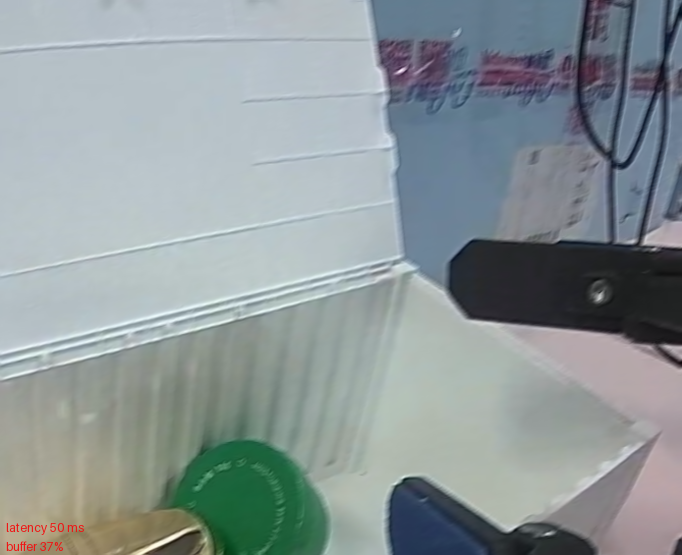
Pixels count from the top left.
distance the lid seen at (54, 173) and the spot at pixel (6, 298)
35 millimeters
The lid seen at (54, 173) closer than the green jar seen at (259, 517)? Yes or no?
Yes
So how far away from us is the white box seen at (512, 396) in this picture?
241 millimeters
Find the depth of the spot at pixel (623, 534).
308 millimeters
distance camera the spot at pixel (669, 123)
596 millimeters
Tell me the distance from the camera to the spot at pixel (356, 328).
266 millimeters
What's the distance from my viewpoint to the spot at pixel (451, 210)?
418 millimeters
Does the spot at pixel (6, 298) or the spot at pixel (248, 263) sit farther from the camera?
The spot at pixel (248, 263)
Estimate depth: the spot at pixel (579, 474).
224 millimeters
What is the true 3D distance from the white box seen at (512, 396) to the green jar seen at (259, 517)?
89 millimeters
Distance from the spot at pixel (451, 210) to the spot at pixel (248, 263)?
212 millimeters
